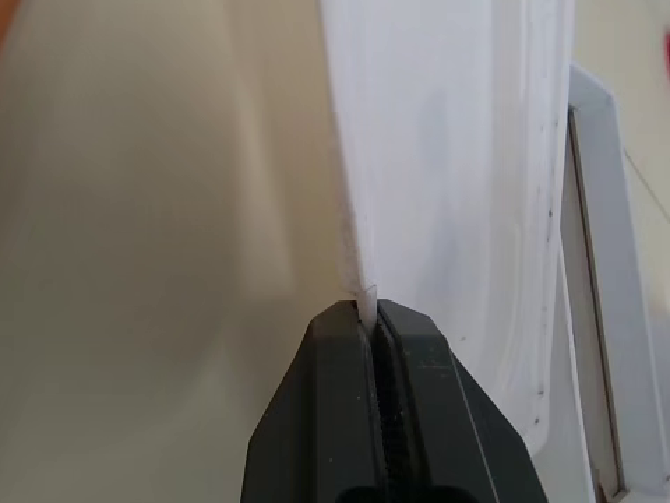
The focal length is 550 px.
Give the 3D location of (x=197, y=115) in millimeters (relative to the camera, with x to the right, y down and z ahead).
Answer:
(-28, -27, 110)

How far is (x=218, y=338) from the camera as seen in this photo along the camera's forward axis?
0.103 metres

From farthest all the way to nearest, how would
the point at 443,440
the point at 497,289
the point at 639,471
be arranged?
the point at 639,471 → the point at 497,289 → the point at 443,440

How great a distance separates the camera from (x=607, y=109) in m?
0.256

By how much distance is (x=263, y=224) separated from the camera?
4.61 inches

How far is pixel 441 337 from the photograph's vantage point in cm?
7.8

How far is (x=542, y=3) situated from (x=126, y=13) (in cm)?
12.8

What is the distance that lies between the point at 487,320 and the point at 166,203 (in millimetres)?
97

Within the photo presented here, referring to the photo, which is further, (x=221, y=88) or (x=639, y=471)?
(x=639, y=471)

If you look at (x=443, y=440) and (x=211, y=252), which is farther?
(x=211, y=252)

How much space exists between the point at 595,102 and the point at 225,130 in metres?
0.206

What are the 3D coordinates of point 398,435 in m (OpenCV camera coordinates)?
(0.008, 0.022, 0.066)

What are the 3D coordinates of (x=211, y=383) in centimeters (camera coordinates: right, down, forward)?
(-2.3, 2.4, 10.0)

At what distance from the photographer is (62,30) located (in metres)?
0.091

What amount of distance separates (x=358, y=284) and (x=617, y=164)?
20.3 cm

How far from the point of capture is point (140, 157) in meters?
0.099

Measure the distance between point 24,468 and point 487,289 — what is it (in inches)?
4.75

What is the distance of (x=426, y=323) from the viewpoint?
8.3 cm

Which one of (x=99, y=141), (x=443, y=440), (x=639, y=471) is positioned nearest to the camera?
(x=443, y=440)

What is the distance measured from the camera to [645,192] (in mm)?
370

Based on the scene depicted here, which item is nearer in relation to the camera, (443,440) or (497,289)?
(443,440)

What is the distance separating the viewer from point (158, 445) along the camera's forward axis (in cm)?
9.1
